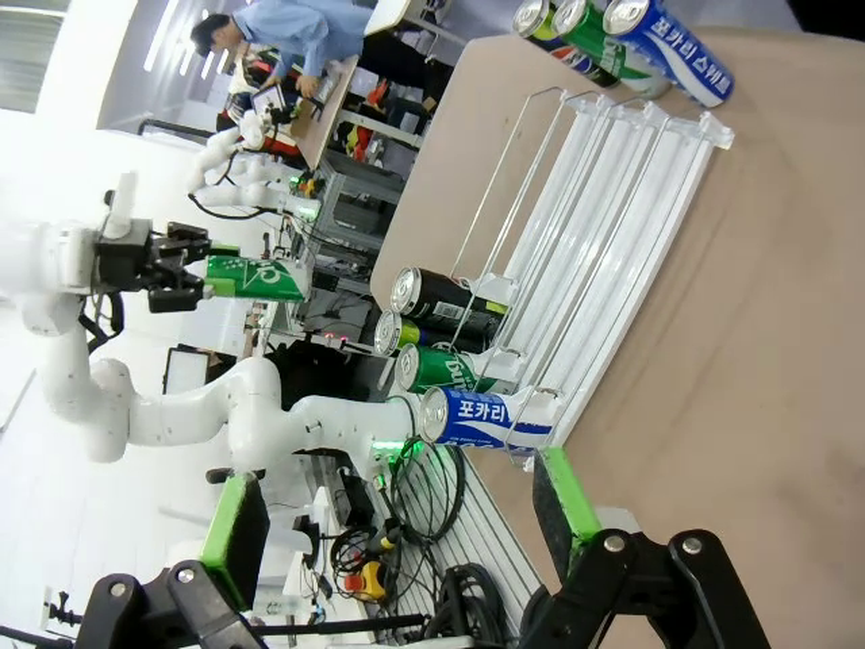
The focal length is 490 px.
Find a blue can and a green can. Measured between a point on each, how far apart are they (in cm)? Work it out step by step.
Blue can: at (644, 26), depth ≈ 31.0 cm
Green can: at (425, 368), depth ≈ 49.6 cm
Difference in the image plane ≈ 32.8 cm
Depth difference = 49.6 - 31.0 = 18.6 cm
Distance = √(difference in the image plane² + depth difference²) = √(32.8² + 18.6²) = 37.7 cm
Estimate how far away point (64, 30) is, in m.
2.484
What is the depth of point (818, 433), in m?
0.263
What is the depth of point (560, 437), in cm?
48.3
